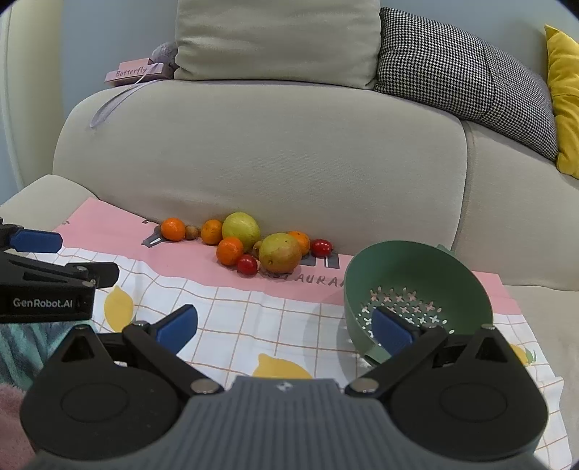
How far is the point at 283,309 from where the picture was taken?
I'd estimate 34.8cm.
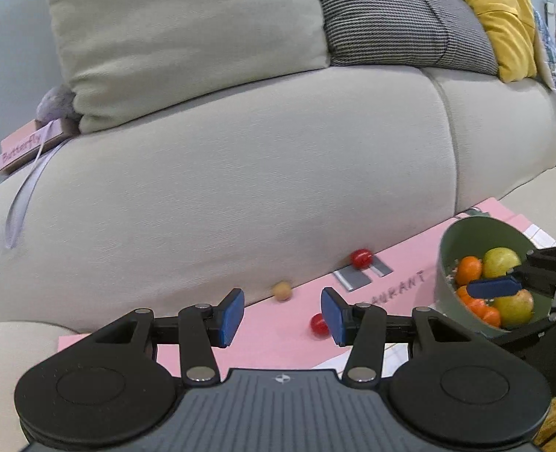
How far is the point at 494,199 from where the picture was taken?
I'd estimate 46.4cm.
